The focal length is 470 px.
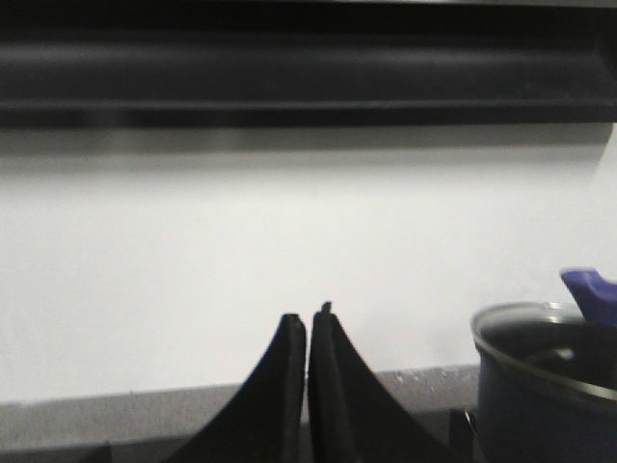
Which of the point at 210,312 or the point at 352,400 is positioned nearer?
the point at 352,400

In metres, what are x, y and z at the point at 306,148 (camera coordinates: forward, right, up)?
(0.535, -0.004, 0.070)

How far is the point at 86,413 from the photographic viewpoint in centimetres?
50.9

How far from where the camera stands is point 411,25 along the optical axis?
19.91 inches

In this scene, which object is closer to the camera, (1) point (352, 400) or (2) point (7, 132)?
(1) point (352, 400)

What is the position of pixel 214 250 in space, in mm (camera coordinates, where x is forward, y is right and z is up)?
(535, -107, -45)

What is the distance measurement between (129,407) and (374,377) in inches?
20.66

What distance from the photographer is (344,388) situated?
7.3cm

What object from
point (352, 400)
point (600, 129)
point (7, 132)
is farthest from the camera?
point (600, 129)

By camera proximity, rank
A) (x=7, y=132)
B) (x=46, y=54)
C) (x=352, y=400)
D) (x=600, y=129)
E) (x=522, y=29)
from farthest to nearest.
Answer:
1. (x=600, y=129)
2. (x=522, y=29)
3. (x=7, y=132)
4. (x=46, y=54)
5. (x=352, y=400)

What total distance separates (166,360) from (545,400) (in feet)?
1.350

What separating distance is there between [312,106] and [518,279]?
0.350 metres

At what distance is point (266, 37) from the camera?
480 mm

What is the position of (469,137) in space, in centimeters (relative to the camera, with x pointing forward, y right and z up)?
(56.5, 19.0, 8.6)

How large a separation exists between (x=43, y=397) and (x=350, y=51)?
50.8 centimetres

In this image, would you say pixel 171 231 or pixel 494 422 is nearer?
pixel 494 422

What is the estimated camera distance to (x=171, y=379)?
0.553m

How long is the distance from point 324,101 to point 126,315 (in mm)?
320

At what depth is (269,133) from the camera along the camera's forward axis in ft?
1.722

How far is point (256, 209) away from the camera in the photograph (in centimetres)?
53.6

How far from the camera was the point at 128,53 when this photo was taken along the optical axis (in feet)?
1.495

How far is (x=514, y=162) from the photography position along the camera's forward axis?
0.578 meters

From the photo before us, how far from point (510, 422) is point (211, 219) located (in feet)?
1.150
